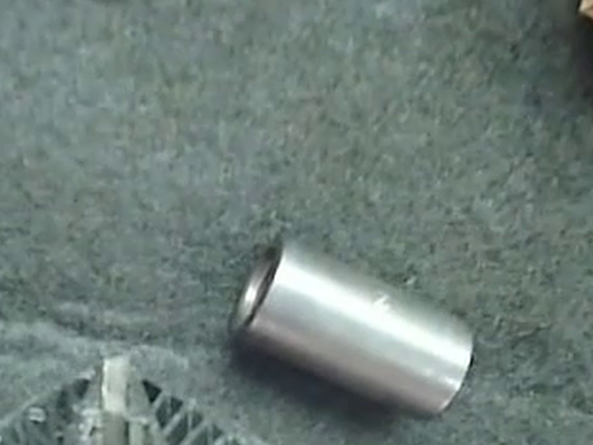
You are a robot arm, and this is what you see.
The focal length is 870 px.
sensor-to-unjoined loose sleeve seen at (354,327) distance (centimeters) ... 12.8
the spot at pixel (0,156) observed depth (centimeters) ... 12.9
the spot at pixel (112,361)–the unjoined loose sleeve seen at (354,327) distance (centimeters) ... 3.6
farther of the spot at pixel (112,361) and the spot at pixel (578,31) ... spot at pixel (578,31)
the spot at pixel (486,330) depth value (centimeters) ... 14.9
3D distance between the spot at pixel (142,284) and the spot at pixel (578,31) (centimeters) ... 8.6
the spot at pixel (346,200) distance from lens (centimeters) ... 14.4
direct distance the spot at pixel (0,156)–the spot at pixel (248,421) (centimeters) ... 5.7
